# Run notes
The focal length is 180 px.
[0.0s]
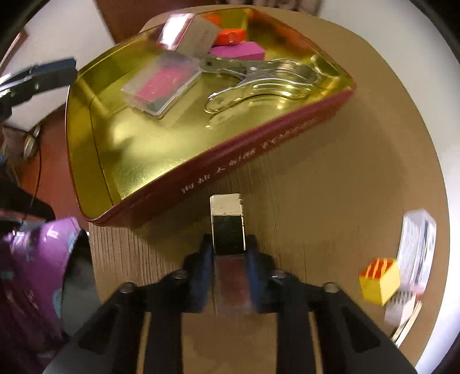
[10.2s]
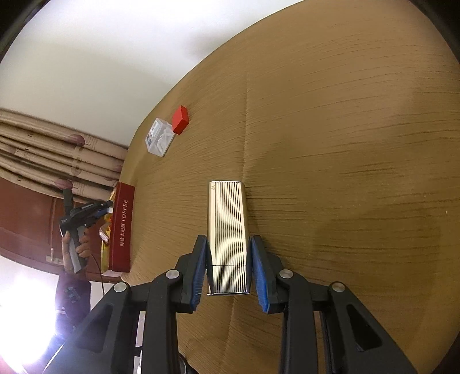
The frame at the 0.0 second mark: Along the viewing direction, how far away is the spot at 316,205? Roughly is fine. About 0.17 m.
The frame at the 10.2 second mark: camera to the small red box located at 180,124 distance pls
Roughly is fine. Depth: 0.28 m.
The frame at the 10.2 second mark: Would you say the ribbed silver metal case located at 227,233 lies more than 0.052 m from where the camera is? yes
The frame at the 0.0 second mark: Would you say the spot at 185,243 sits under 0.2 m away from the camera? yes
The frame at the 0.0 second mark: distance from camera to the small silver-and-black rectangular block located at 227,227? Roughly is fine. Around 0.11 m.
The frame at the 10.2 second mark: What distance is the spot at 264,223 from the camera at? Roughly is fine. Roughly 0.14 m from the viewpoint.
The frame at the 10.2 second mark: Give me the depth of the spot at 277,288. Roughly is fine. Maybe 0.07 m.
